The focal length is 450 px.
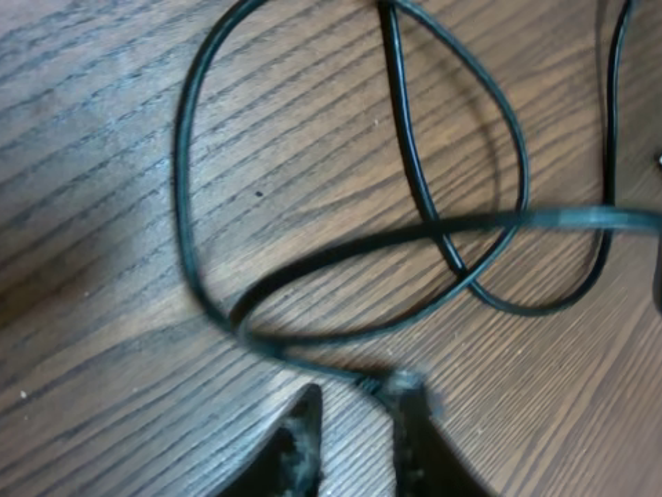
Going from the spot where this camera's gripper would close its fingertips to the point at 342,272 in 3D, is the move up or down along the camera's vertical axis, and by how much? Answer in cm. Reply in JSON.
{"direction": "up", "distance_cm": 2.5}

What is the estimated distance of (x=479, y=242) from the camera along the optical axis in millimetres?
195

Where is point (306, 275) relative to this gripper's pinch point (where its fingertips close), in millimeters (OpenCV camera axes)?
(-14, -25, 62)

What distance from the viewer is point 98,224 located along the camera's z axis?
0.415ft

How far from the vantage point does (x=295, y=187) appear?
15.2 centimetres

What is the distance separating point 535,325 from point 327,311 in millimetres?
119

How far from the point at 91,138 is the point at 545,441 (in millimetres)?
244

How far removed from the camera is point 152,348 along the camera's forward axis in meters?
0.135

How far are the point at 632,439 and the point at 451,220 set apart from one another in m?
0.214

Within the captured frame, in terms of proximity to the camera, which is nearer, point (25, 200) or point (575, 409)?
point (25, 200)

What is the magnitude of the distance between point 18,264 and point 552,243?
0.217 m

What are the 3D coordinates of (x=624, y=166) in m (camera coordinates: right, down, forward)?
(0.170, -0.048, 0.246)

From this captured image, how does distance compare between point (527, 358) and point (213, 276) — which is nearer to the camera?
point (213, 276)

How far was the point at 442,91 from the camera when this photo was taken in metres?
0.179

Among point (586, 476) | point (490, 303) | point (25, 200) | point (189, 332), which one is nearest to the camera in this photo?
point (25, 200)

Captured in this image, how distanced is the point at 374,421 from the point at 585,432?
5.99 inches

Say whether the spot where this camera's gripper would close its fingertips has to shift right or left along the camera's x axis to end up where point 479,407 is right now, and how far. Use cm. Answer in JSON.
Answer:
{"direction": "right", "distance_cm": 6.3}

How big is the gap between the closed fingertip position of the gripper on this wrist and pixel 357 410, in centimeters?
8.1

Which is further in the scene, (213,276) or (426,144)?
(426,144)

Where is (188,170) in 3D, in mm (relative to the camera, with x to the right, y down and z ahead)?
(-42, -23, 136)

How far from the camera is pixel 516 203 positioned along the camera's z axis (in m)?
0.205

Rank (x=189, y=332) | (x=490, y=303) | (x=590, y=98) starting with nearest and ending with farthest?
(x=189, y=332)
(x=490, y=303)
(x=590, y=98)

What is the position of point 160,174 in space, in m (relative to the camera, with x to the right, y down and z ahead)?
(-0.049, -0.021, 0.133)

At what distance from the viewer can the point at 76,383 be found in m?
0.126

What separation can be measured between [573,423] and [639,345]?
76mm

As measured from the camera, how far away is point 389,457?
0.179m

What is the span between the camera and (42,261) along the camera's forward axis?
0.121 metres
